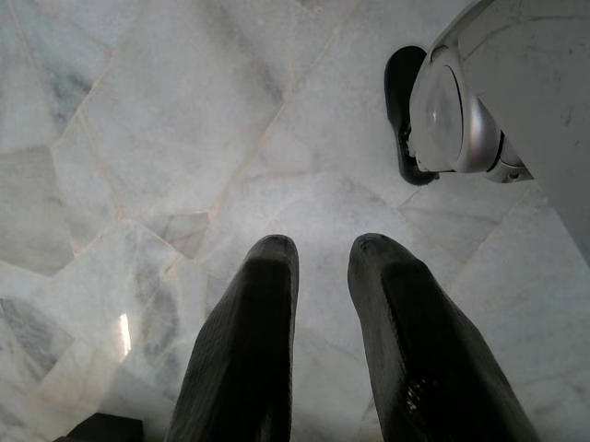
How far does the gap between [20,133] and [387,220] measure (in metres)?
0.707

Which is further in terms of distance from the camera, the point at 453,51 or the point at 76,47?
the point at 76,47

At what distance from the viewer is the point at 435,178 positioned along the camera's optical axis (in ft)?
1.955

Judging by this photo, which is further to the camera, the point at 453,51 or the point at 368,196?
the point at 368,196

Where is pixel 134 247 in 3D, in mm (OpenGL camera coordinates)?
(-323, -54, -739)

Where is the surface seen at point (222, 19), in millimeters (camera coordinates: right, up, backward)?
(-118, 315, -586)

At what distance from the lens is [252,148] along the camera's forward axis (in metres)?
0.634

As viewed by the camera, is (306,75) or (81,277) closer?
(306,75)

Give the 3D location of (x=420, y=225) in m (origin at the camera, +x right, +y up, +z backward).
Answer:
(0.205, -0.009, -0.625)

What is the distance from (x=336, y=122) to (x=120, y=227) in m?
0.462

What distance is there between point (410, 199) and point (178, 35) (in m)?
0.462

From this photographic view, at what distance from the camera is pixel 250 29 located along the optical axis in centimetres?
58.2

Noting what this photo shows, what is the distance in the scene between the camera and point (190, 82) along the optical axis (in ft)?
2.039

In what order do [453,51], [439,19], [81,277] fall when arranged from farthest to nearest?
[81,277] → [439,19] → [453,51]

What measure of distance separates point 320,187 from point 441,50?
40.2 cm

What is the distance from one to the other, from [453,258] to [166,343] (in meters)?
0.599

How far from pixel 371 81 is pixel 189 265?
1.530 ft

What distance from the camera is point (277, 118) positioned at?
2.009 ft

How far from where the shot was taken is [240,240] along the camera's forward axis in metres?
0.686

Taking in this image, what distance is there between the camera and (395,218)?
0.628 m

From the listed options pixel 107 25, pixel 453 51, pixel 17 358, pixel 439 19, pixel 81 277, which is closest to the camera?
pixel 453 51

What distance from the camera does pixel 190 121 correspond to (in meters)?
0.640

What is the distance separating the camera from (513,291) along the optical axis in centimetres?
63.1
